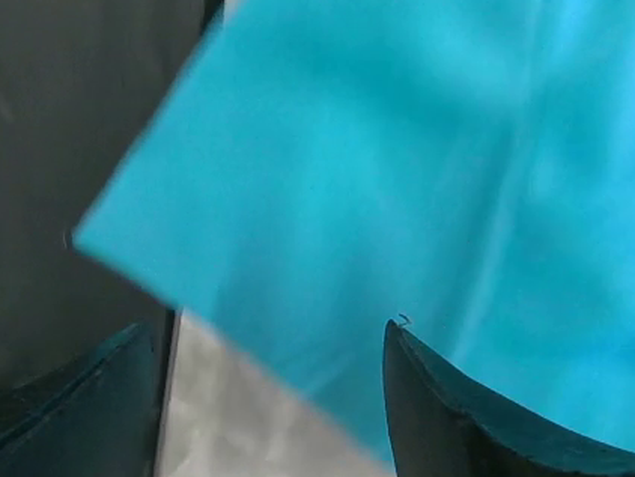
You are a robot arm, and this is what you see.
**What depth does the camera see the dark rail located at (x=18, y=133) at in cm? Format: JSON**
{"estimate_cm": 17.8}

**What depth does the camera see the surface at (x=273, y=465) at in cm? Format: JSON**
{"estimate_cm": 22.7}

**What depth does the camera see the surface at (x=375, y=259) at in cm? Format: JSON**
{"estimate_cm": 18.3}

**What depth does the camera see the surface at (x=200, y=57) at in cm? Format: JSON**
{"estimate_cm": 16.5}

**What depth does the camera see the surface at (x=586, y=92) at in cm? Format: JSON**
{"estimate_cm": 15.5}

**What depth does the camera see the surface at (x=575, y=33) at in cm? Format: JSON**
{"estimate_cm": 14.9}

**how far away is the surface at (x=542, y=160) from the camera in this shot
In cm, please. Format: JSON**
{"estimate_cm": 16.1}

